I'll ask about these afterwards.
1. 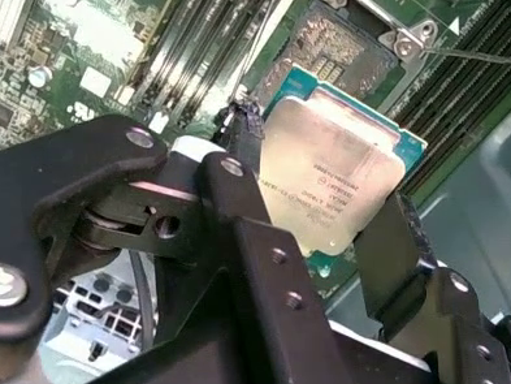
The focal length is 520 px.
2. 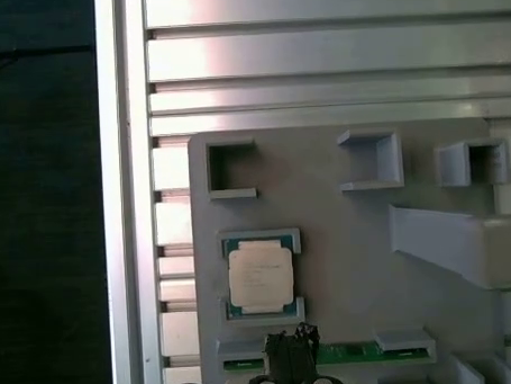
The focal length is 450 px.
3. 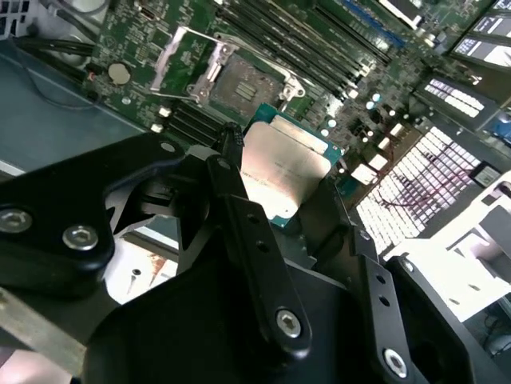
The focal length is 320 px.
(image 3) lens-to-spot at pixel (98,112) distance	315 mm
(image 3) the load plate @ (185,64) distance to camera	306 mm
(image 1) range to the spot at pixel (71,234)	103 mm
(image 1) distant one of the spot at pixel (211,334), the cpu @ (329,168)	the cpu @ (329,168)
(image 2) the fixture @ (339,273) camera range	319 mm
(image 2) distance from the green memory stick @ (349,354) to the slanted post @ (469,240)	150 mm
